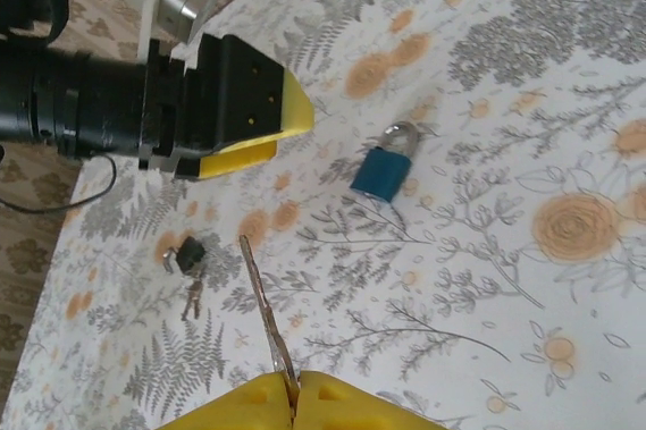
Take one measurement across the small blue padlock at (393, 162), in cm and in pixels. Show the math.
Actual size ≈ 3.4 cm
Opposite edges: (370, 150), (409, 170)
Size in pixels = √((409 − 370)² + (170 − 150)²) = 44 px
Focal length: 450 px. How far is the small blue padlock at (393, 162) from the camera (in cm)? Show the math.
Distance from the camera = focal length × actual size ÷ size in pixels = 450 × 3.4 ÷ 44 = 34.8 cm
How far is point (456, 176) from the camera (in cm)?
29.3
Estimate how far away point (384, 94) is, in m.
0.37
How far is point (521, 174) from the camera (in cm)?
26.4
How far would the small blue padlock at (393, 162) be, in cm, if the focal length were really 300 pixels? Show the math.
Distance from the camera = focal length × actual size ÷ size in pixels = 300 × 3.4 ÷ 44 = 23.2 cm
